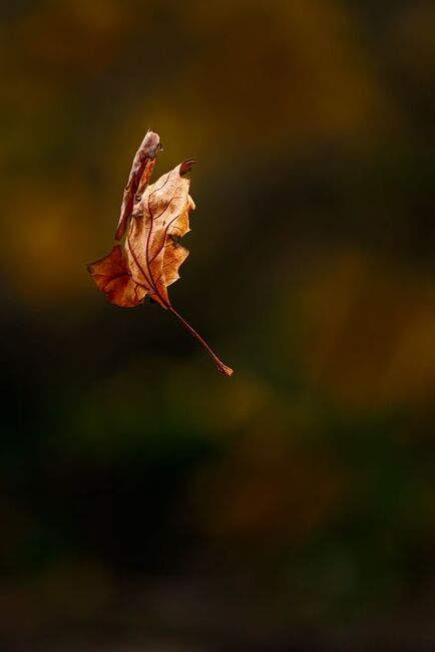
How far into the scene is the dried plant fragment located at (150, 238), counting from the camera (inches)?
Around 27.5 inches
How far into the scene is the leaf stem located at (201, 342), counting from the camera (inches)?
Around 25.1 inches
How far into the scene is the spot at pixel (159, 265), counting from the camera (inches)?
Around 26.8 inches
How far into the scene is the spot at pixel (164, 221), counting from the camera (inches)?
Around 27.9 inches
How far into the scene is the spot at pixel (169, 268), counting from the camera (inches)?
Around 27.6 inches
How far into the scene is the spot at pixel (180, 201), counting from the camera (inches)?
Around 27.9 inches
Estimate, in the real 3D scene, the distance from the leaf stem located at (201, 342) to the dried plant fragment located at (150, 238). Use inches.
Around 3.2 inches
